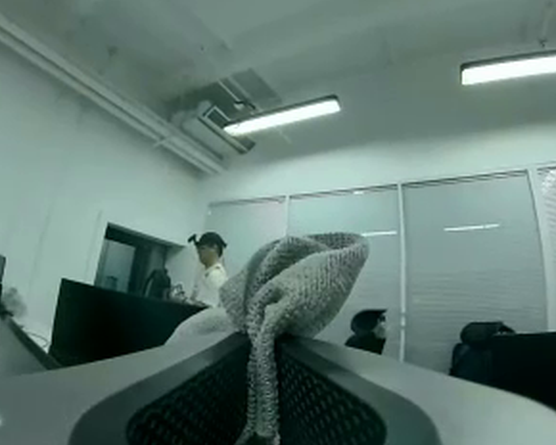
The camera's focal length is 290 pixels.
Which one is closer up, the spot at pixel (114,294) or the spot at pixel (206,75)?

spot at pixel (114,294)

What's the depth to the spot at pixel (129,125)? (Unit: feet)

9.7

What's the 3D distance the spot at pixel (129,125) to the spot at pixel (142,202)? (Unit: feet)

3.0

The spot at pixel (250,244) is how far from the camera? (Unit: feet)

10.7

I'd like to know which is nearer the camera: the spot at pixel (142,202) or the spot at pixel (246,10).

spot at pixel (246,10)

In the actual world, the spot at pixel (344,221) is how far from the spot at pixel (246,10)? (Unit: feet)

7.2

